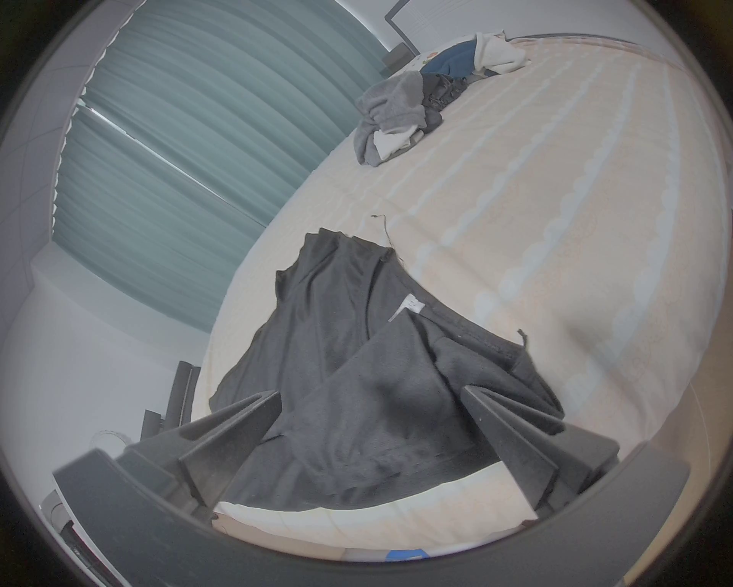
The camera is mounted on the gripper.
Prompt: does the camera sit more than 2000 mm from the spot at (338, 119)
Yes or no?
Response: no

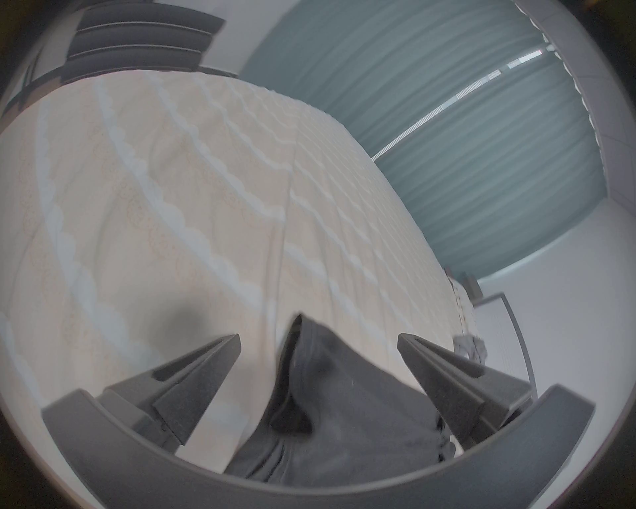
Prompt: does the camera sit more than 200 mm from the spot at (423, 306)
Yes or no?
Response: yes

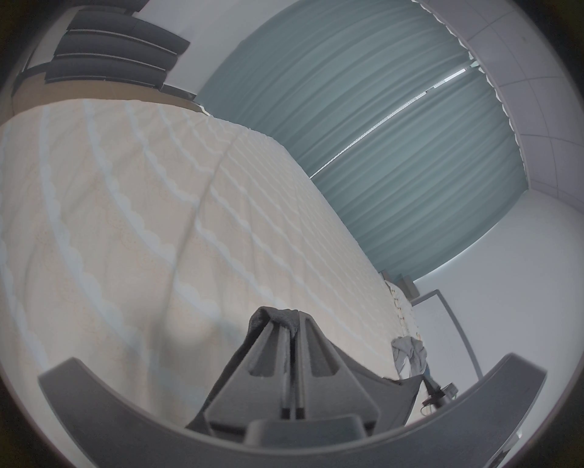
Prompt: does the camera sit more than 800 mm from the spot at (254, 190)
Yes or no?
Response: no

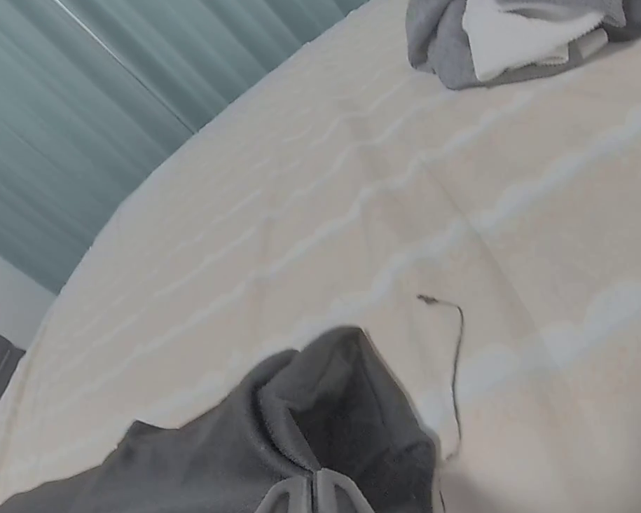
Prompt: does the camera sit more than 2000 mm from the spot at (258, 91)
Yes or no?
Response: no

